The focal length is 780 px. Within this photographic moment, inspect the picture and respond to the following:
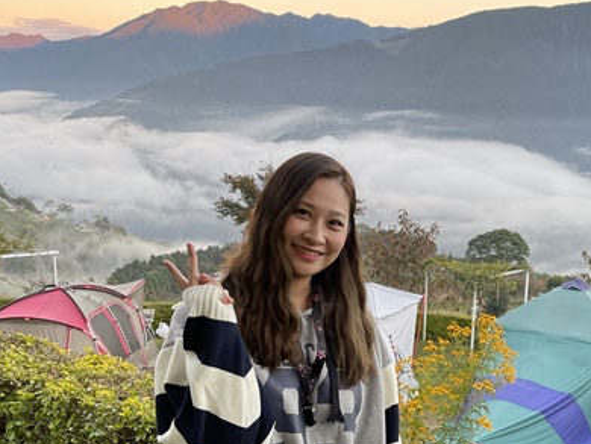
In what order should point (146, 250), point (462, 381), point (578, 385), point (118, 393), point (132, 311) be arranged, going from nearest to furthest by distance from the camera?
point (118, 393)
point (462, 381)
point (578, 385)
point (132, 311)
point (146, 250)

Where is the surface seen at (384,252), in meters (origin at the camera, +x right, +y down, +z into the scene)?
(2.50, 0.86, 21.99)

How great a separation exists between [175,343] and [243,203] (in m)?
23.9

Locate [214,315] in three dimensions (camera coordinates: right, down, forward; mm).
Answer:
(-124, 147, 1231)

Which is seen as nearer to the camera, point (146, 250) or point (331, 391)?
point (331, 391)

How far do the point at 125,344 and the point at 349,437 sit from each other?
10.5 metres

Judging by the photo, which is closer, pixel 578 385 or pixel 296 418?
pixel 296 418

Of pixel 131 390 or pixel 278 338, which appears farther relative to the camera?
pixel 131 390

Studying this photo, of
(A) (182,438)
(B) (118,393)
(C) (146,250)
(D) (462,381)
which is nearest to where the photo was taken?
(A) (182,438)

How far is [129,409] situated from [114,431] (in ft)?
0.31

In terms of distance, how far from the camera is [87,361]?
3165 mm

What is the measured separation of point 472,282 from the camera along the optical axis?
15522mm

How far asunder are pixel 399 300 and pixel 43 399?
386 inches

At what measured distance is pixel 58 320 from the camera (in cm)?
1067

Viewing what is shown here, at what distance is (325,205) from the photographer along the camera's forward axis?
139 cm

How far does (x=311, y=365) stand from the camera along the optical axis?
1350 millimetres

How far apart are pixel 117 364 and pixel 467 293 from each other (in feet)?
55.0

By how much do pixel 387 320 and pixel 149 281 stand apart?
1410 centimetres

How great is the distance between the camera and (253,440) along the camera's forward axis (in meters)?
1.22

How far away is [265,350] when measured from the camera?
1311 mm

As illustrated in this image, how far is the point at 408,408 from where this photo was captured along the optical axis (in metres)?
5.31

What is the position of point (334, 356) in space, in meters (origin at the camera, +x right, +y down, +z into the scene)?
(0.07, 0.24, 1.36)

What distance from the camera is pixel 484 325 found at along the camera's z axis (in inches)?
268
